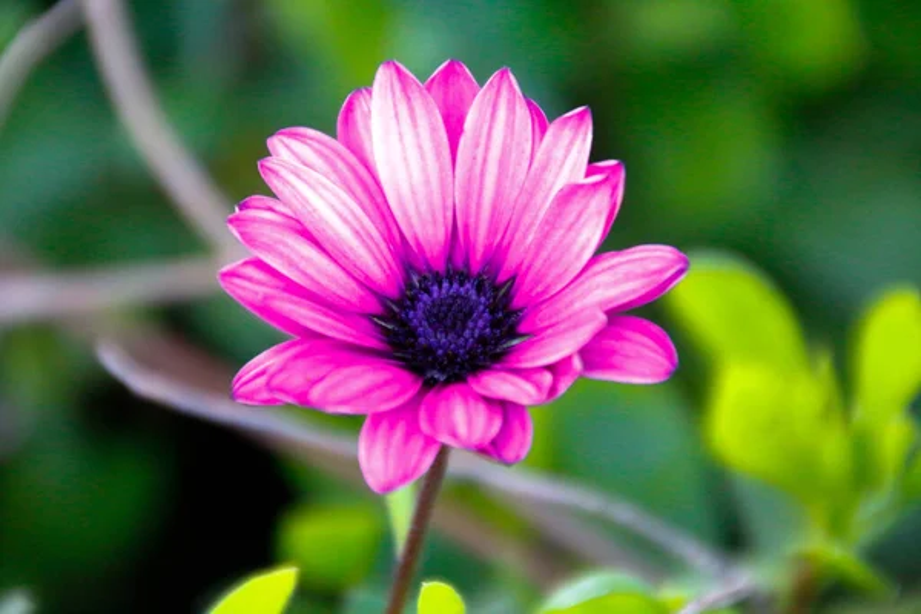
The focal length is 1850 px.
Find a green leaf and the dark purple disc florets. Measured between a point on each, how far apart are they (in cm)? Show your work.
Green leaf: pixel (782, 433), depth ≈ 25.5 cm
Dark purple disc florets: pixel (450, 324), depth ≈ 22.6 cm
Offset in the image plane ≈ 4.8 cm
Depth offset = 25.5 - 22.6 = 2.9 cm
Distance = √(offset in the image plane² + depth offset²) = √(4.8² + 2.9²) = 5.6 cm
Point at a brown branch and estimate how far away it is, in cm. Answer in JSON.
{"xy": [458, 468], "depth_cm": 27.3}
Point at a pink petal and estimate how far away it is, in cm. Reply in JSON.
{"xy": [413, 161], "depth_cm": 21.3}
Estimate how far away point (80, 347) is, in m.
0.358
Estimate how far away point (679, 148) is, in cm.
36.3
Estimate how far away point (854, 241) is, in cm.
36.8
